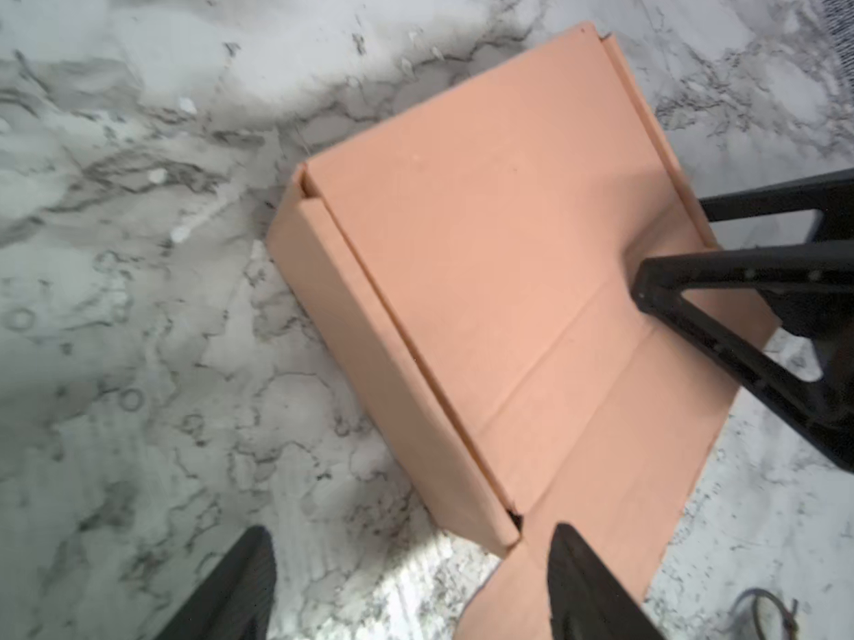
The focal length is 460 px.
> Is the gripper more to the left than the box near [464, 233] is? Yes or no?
yes
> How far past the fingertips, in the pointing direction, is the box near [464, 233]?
2.1 inches
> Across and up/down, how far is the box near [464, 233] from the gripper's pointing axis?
right by 0.6 inches and up by 1.7 inches
